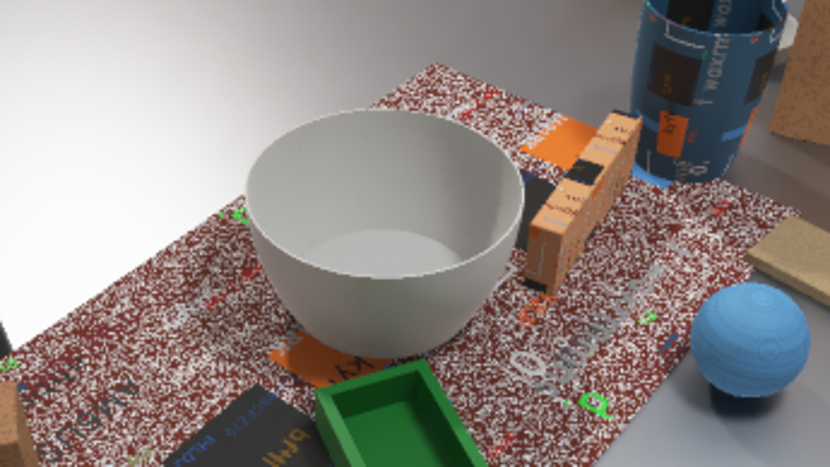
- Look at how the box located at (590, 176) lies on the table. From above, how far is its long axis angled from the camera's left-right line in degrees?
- Approximately 62 deg.
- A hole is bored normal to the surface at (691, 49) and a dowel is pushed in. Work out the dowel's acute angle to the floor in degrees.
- Approximately 1 deg.
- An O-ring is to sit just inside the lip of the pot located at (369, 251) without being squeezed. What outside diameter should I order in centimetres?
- Approximately 16.5 cm.
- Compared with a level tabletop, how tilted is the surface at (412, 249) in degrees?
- Approximately 0 deg.
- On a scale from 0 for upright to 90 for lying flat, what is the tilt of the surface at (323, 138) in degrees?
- Approximately 5 deg.
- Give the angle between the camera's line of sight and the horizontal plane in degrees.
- Approximately 39 deg.
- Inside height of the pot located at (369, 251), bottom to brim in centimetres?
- Approximately 8.3 cm.
